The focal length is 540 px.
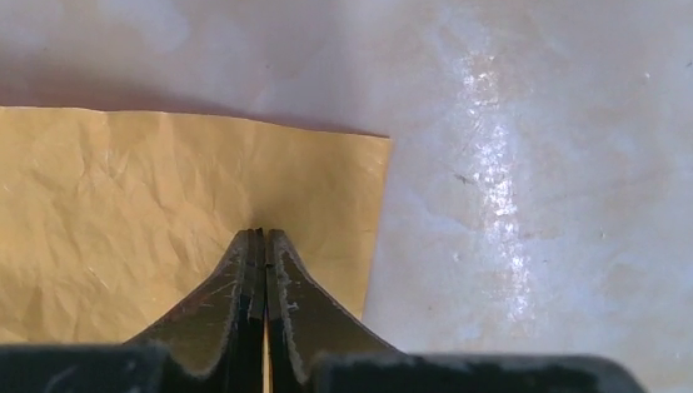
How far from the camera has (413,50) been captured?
13.6 cm

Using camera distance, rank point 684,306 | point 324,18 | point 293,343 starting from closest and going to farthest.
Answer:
point 293,343
point 324,18
point 684,306

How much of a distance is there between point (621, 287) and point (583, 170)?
3.4 centimetres

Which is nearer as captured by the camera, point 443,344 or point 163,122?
point 163,122

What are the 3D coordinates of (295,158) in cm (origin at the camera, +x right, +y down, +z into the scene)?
(-1.4, -1.0, 14.3)

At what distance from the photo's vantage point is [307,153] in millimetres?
142

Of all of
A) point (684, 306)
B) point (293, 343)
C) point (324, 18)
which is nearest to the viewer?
point (293, 343)

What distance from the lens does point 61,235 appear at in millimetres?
146

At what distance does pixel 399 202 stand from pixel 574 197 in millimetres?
44

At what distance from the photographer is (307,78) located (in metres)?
0.138

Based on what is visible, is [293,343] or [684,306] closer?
[293,343]

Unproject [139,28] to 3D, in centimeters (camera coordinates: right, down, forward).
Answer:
(-5.4, -4.4, 13.5)

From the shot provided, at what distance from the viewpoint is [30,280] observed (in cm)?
14.9

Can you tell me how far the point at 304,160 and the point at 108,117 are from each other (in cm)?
5.4

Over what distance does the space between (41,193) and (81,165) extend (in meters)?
0.015

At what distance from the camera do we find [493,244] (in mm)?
150

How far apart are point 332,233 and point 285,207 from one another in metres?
0.015

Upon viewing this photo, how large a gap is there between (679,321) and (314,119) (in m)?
0.110

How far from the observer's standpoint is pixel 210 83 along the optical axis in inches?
5.46

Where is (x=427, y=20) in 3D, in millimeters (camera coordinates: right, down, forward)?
(19, -43, 134)

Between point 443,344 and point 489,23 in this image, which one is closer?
point 489,23

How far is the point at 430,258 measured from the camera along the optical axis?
15.1 cm

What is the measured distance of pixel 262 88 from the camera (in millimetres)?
139
